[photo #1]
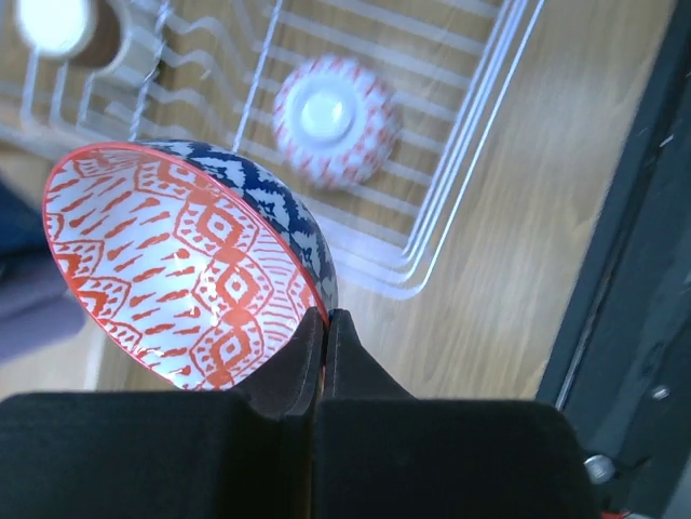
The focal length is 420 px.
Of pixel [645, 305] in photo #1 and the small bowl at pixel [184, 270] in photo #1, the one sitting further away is pixel [645, 305] in photo #1.
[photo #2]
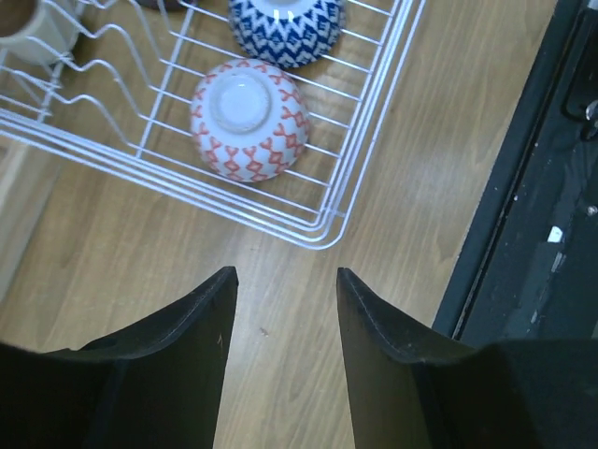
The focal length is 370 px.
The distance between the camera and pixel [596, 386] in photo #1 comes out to 42.2 centimetres.
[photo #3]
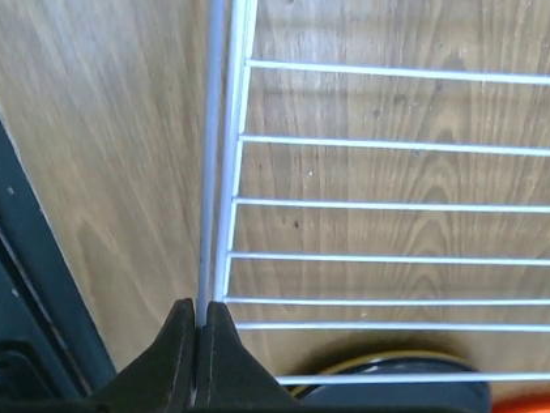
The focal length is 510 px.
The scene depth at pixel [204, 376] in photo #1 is 18.7 centimetres.
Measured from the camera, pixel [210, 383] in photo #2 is 10.7 centimetres away.
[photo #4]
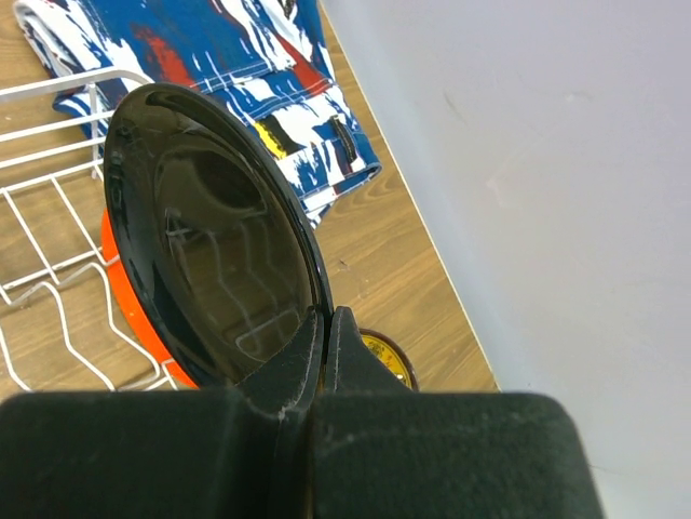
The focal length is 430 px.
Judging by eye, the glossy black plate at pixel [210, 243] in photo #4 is 19.0 centimetres from the camera.
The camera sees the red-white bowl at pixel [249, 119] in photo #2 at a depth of 30.2 centimetres.
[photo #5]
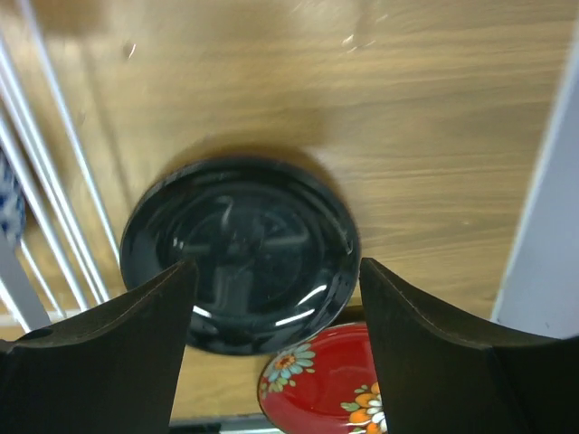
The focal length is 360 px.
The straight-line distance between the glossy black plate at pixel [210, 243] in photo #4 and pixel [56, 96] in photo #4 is 23.3 centimetres.
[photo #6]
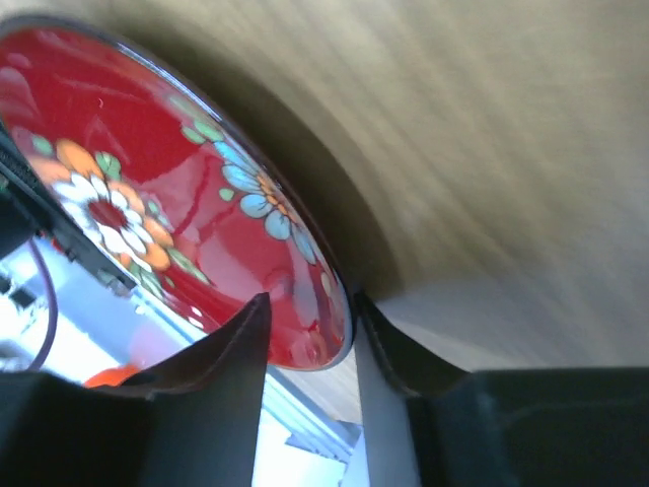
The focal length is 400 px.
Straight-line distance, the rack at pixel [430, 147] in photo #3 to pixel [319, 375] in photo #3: 16.0 centimetres.
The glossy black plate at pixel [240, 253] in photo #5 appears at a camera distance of 23.3 centimetres.
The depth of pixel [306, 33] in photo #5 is 18.6 centimetres.
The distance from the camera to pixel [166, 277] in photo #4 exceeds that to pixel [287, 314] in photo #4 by 3.3 centimetres.
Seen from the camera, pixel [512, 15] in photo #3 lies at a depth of 20.9 centimetres.
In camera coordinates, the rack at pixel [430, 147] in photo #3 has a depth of 23.4 centimetres.
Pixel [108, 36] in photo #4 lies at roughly 31.8 centimetres from the camera.
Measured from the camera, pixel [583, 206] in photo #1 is 39.2 centimetres away.
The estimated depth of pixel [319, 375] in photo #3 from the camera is 31.7 centimetres.
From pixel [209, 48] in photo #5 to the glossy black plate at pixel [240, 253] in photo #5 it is 12.3 centimetres.
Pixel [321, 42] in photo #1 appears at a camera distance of 40.6 centimetres.
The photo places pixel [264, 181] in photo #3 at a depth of 23.9 centimetres.
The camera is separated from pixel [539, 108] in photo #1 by 38.4 centimetres.
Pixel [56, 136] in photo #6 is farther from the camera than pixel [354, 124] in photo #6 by 5.4 centimetres.
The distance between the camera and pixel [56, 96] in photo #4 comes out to 31.5 centimetres.
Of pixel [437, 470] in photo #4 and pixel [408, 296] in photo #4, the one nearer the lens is pixel [437, 470] in photo #4.
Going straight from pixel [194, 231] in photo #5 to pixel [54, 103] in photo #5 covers 10.4 centimetres.
